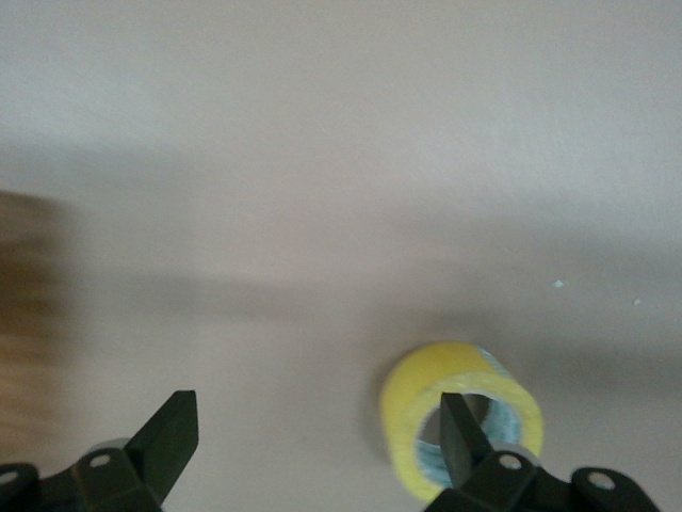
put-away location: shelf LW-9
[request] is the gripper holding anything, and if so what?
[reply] no, it's not gripping anything
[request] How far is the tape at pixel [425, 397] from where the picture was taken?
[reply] 10.6 in
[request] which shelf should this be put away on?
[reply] shelf LW-9
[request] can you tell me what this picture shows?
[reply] a black two-fingered gripper is open over a pale surface, with a yellow roll of tape by its right finger and something brown and blurry at the left edge.
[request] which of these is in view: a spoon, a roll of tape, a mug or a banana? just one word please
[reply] tape
